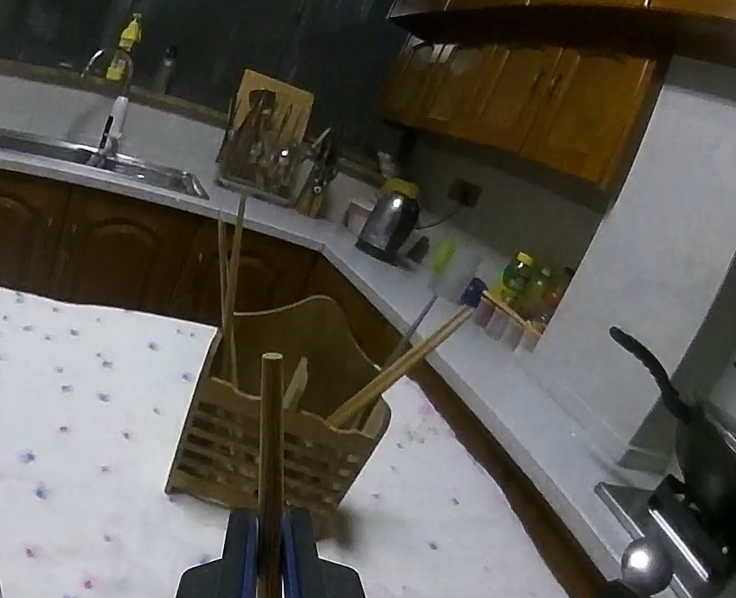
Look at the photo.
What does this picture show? A gripper holds a thin wooden stick in front of a slatted holder on a flower-patterned cloth, in a kitchen with wooden cabinets and a light countertop.
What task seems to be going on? Putting chopsticks into a holder
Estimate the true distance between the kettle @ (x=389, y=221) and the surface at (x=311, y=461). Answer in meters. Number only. 1.35
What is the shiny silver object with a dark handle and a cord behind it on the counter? An electric kettle
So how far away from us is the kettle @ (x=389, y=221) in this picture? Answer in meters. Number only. 1.67
